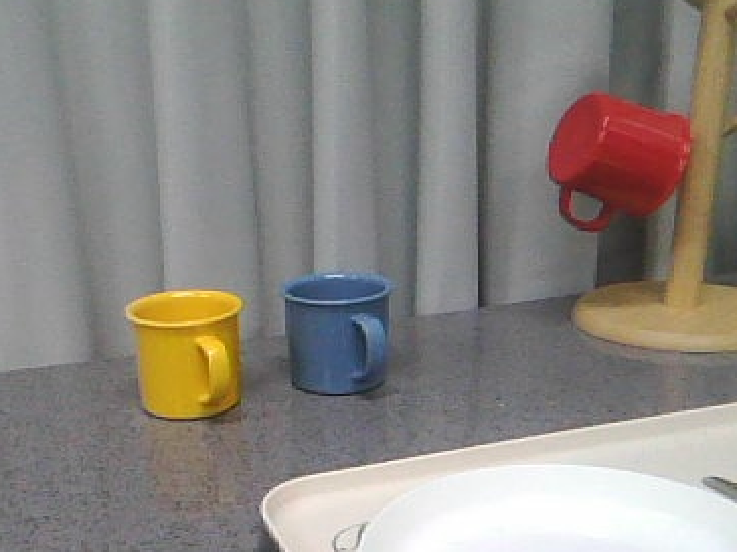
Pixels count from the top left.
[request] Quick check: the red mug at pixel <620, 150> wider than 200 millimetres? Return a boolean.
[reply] False
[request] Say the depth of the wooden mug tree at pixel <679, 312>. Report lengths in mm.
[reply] 760 millimetres
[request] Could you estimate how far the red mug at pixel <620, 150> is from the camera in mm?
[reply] 675 millimetres
